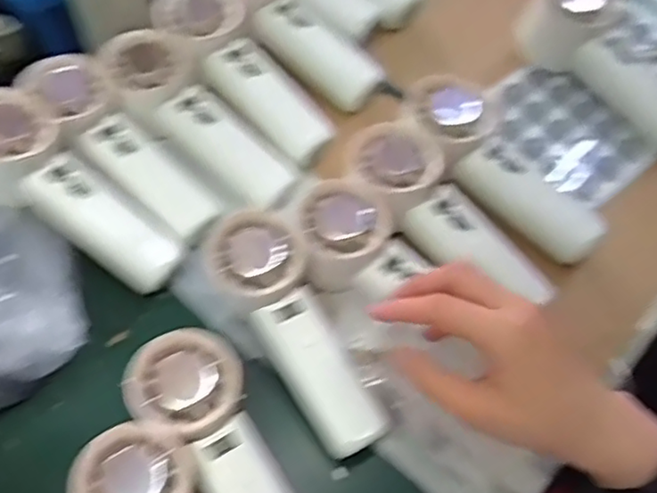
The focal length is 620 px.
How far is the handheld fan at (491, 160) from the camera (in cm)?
42.9
